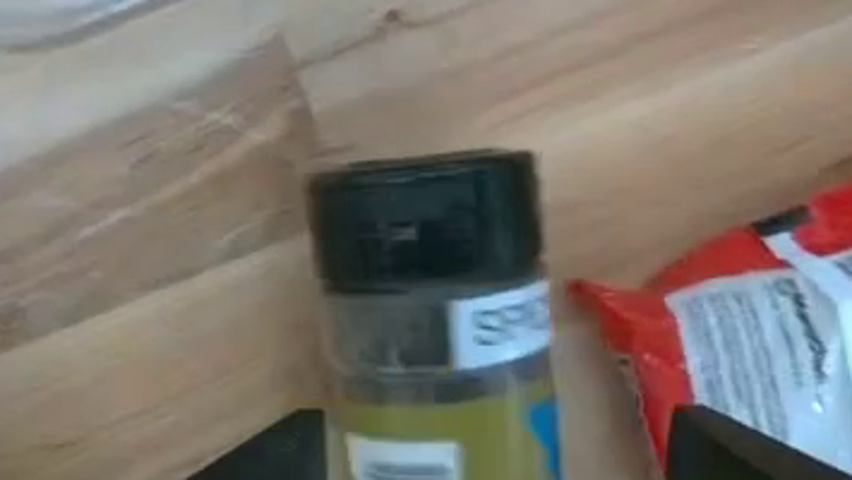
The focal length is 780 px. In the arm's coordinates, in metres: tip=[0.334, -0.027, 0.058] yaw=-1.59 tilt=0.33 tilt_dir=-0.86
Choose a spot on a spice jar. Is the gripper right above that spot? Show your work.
Spice jar: at (440, 433)
Going straight down, the gripper lands at: (473, 397)
Error right in the picture ≈ -0.005 m
Error up in the picture ≈ -0.005 m
Picture right, in the arm's axes = (cos(yaw), sin(yaw)) = (cos(-1.59), sin(-1.59)) = (-0.019, -1.000)
Picture up, in the arm's axes = (-sin(yaw), cos(yaw)) = (1.000, -0.019)
Move = error right · picture right + error up · picture up = -0.005 · (-0.019, -1.000) + (-0.005) · (1.000, -0.019) = (-0.005, 0.005) m
Goal = tip + move = (0.334, -0.027) + (-0.005, 0.005) = (0.329, -0.022) m
Length of the move = √((-0.005)² + 0.005²) = 0.007 m
Lined up (within 0.02 m)? 0.007 < 0.02, so yes
